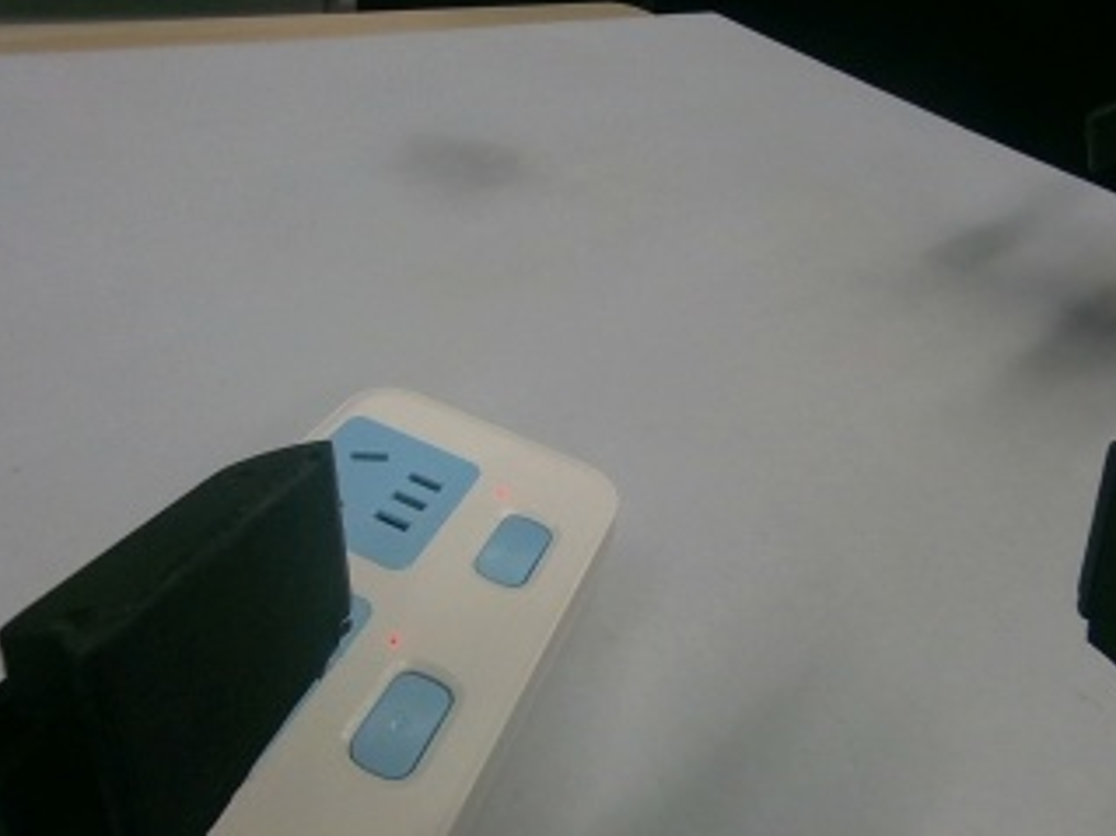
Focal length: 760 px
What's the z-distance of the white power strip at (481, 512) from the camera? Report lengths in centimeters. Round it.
17 cm

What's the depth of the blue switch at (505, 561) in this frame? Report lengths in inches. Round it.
6 in

